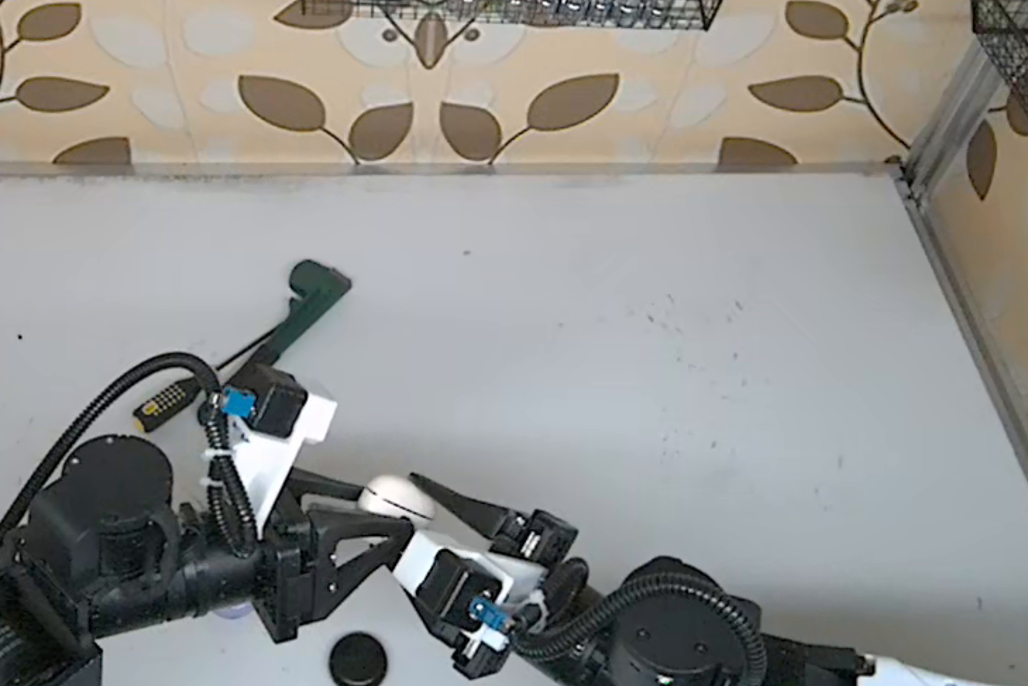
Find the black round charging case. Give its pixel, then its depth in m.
(368, 672), 0.852 m
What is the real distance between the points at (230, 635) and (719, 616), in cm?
53.4
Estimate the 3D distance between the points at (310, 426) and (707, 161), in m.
0.830
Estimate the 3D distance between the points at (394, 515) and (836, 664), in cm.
25.2
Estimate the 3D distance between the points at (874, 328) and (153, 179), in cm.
81.5
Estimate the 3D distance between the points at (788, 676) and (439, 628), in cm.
18.7
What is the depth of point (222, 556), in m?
0.583
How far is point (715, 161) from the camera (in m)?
1.255
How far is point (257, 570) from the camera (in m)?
0.592
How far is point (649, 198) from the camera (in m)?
1.241
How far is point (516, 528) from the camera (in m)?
0.607
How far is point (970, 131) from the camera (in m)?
1.179
